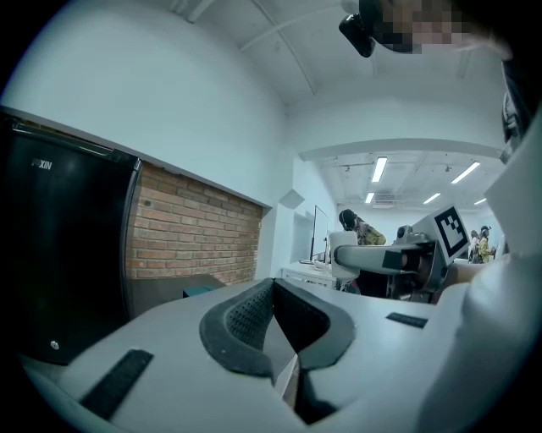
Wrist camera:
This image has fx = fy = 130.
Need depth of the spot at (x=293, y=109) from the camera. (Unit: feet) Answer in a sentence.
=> The camera is separated from the spot at (x=293, y=109) by 5.4 feet.
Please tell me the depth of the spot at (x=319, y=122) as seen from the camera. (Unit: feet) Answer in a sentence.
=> In this image, the depth of the spot at (x=319, y=122) is roughly 4.5 feet.
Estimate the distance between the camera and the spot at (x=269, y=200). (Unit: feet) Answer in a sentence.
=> The distance between the lens and the spot at (x=269, y=200) is 4.4 feet.
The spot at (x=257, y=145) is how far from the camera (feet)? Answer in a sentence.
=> The spot at (x=257, y=145) is at a depth of 3.8 feet.
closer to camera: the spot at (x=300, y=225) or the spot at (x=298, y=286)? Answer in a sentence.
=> Out of the spot at (x=300, y=225) and the spot at (x=298, y=286), closest to the camera is the spot at (x=298, y=286).
